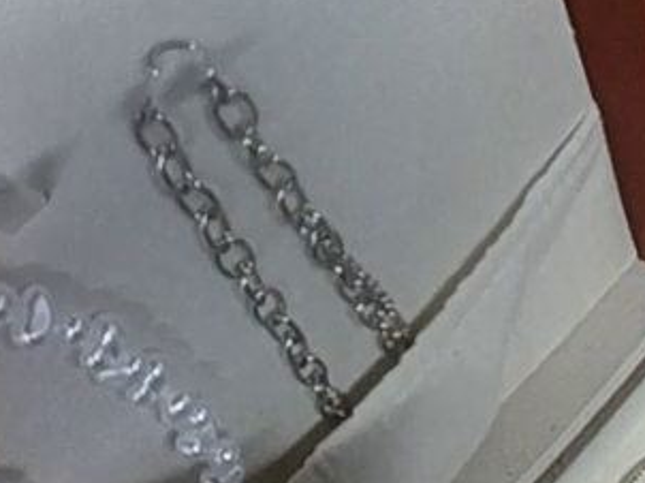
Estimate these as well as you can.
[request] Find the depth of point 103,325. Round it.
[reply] around 10 cm
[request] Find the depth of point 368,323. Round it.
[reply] around 14 cm
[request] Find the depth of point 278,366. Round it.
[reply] around 13 cm
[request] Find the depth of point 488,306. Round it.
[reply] around 15 cm
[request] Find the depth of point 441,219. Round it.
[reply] around 14 cm
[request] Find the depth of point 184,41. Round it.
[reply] around 9 cm
